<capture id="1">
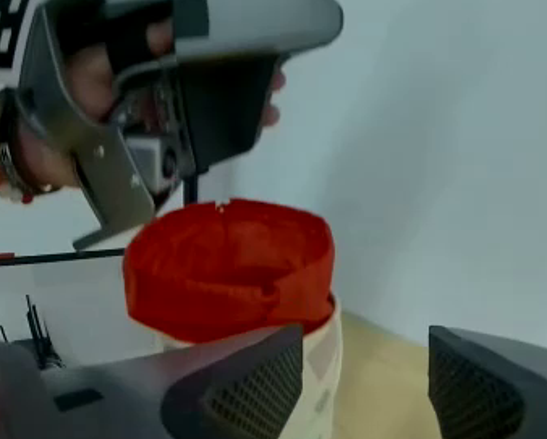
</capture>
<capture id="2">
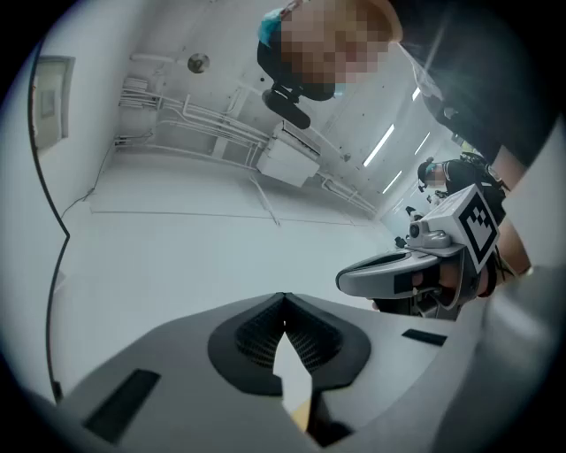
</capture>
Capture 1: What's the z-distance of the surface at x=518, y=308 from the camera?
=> About 23.6 centimeters.
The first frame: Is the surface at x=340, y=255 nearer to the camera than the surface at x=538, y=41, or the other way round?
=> The surface at x=538, y=41, it seems.
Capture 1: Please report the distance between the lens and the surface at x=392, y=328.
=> I'd estimate 43.9 centimeters.
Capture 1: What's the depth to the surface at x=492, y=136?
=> Roughly 25.6 centimeters from the viewpoint.
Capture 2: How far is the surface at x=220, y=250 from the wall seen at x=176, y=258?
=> Estimated: 28.8 centimeters.
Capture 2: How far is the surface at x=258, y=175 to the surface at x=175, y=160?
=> Looks like 122.8 centimeters.
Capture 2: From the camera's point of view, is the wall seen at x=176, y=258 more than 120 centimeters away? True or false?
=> false
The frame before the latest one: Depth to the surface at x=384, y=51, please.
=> Around 40.6 centimeters.
